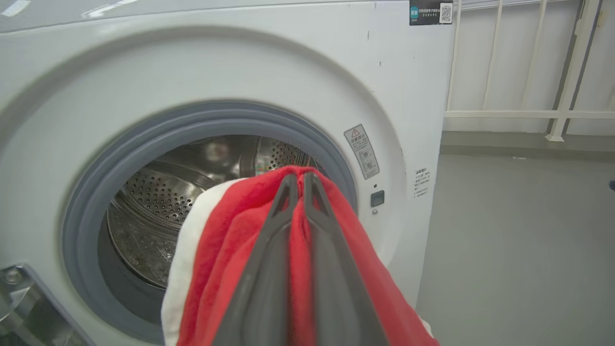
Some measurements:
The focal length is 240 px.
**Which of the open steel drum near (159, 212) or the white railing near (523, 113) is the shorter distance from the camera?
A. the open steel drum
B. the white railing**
A. the open steel drum

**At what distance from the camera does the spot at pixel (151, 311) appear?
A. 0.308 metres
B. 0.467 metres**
A. 0.308 metres

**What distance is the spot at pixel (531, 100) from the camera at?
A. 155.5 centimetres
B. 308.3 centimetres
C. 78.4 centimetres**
A. 155.5 centimetres

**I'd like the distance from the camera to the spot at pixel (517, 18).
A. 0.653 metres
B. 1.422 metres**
B. 1.422 metres

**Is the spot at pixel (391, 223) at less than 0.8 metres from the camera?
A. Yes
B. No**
A. Yes

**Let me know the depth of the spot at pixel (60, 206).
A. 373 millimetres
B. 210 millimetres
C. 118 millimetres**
B. 210 millimetres

